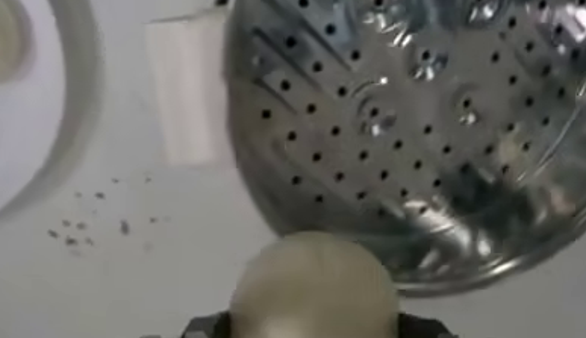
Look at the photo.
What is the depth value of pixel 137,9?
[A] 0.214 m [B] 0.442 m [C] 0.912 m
B
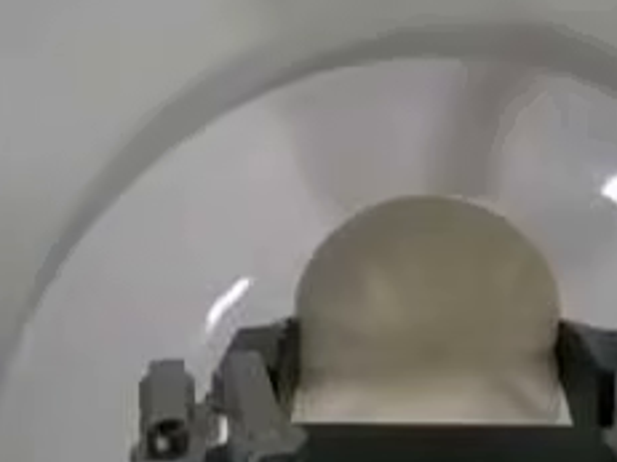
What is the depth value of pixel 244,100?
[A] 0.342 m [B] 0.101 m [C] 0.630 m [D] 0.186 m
A
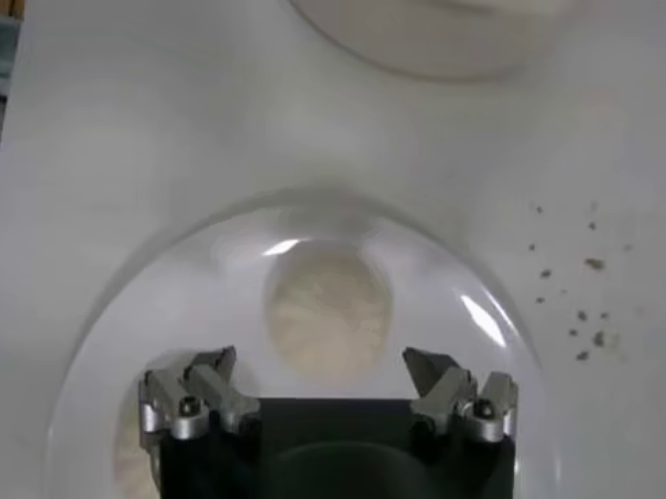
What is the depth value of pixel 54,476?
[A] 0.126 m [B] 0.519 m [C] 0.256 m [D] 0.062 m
C
